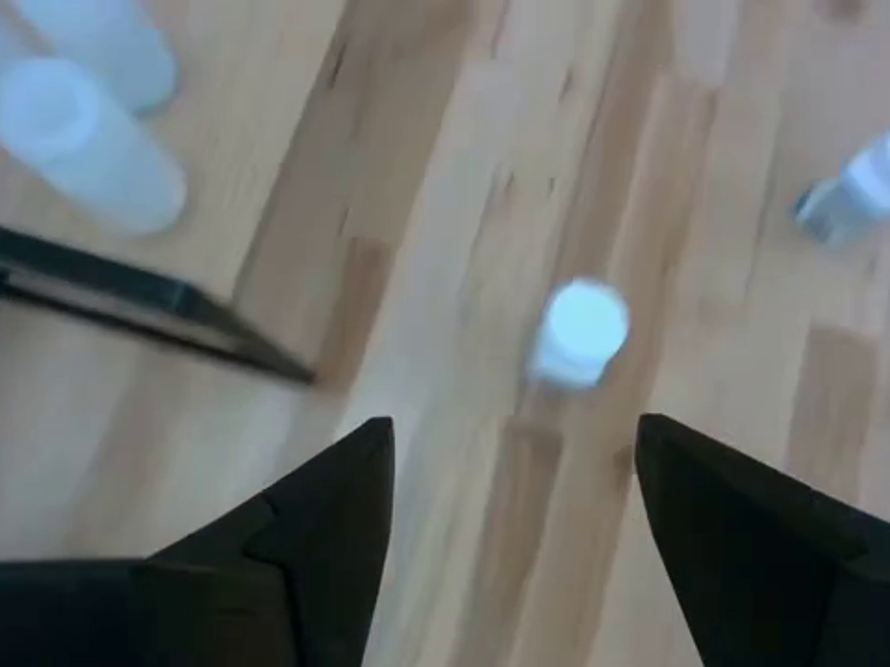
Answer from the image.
the white cap @ [584, 325] offset left or right of the fingertips	1.9 inches to the right
the white bottle @ [60, 123] sideways correction	4.9 inches to the left
gripper advance to level with the white bottle @ [60, 123]	3.3 inches
end effector approach offset of the white cap @ [584, 325]	6.9 inches
